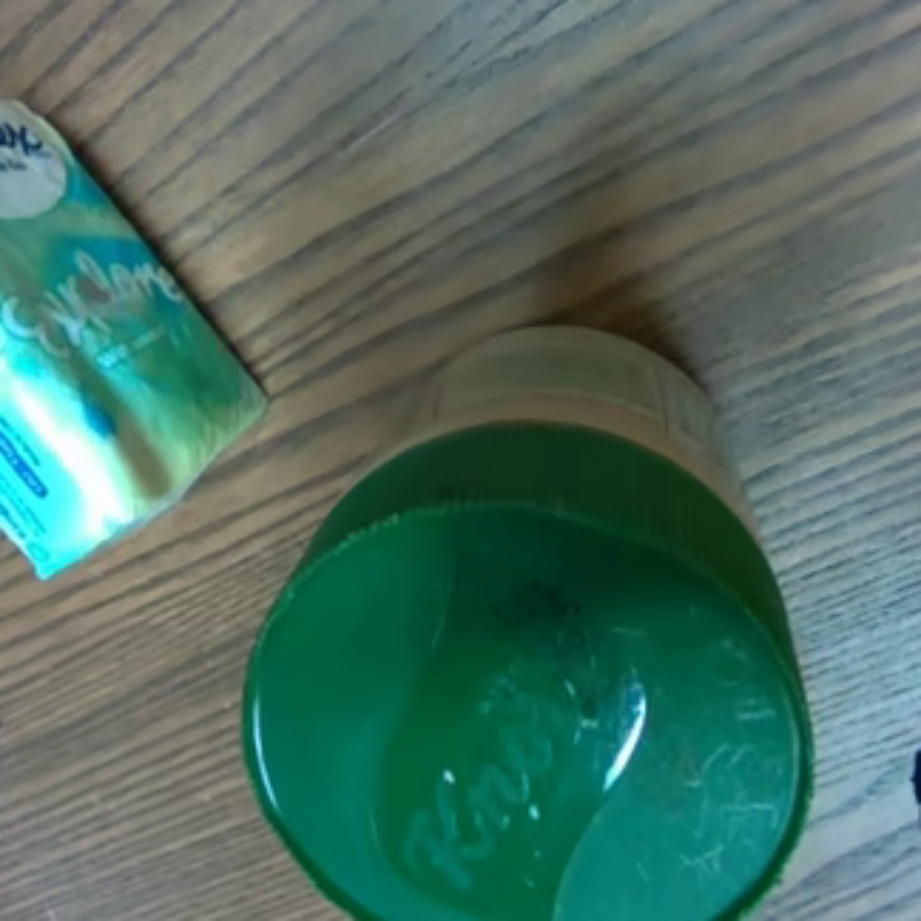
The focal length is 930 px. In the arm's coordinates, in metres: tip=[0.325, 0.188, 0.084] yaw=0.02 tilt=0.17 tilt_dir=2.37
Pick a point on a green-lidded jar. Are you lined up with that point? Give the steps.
Green-lidded jar: at (532, 666)
Where the gripper would land: (485, 708)
Error right in the image ≈ 0.004 m
Error up in the image ≈ 0.006 m
Image right, in the arm's axes = (cos(yaw), sin(yaw)) = (cos(0.02), sin(0.02)) = (1.000, 0.020)
Image up, in the arm's axes = (-sin(yaw), cos(yaw)) = (-0.020, 1.000)
Move = error right * image right + error up * image up = 0.004 * (1.000, 0.020) + 0.006 * (-0.020, 1.000) = (0.004, 0.006) m
Goal = tip + move = (0.325, 0.188) + (0.004, 0.006) = (0.329, 0.194) m
Distance to move = sqrt(0.004^2 + 0.006^2) = 0.007 m
Lined up (within 0.02 m)? 0.007 < 0.02, so yes
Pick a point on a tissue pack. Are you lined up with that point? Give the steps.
Tissue pack: at (1, 325)
Where the gripper would land: (485, 708)
Error right in the image ≈ -0.078 m
Error up in the image ≈ 0.032 m
Image right, in the arm's axes = (cos(yaw), sin(yaw)) = (cos(0.02), sin(0.02)) = (1.000, 0.020)
Image up, in the arm's axes = (-sin(yaw), cos(yaw)) = (-0.020, 1.000)
Move = error right * image right + error up * image up = -0.078 * (1.000, 0.020) + 0.032 * (-0.020, 1.000) = (-0.079, 0.030) m
Goal = tip + move = (0.325, 0.188) + (-0.079, 0.030) = (0.246, 0.218) m
Distance to move = sqrt((-0.079)^2 + 0.030^2) = 0.085 m
Lined up (within 0.02 m)? 0.085 >= 0.02, so no
